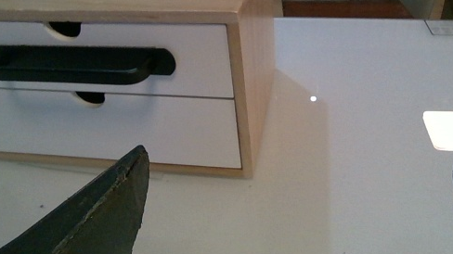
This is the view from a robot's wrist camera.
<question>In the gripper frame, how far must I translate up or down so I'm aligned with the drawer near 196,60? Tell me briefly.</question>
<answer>Shift 3.6 inches down.</answer>
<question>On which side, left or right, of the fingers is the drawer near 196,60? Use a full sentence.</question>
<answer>Relative to the end effector, the drawer near 196,60 falls on the left.</answer>
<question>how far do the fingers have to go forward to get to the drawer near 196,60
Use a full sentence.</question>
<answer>Along where the gripper points, the separation between its tips and the drawer near 196,60 is 9.3 inches.</answer>
